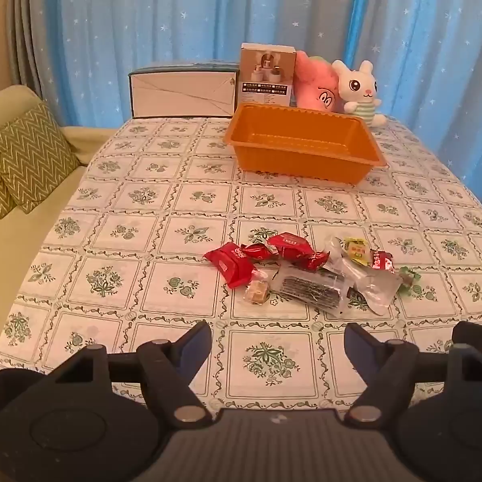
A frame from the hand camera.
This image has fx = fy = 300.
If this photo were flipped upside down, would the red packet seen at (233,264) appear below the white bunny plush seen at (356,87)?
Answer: no
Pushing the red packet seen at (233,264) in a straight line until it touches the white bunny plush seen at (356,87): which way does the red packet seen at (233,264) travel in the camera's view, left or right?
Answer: right
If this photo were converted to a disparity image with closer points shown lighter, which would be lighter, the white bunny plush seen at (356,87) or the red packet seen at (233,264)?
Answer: the red packet
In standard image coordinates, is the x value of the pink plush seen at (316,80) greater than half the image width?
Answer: yes
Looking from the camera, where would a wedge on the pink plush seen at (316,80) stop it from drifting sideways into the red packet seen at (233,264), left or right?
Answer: left
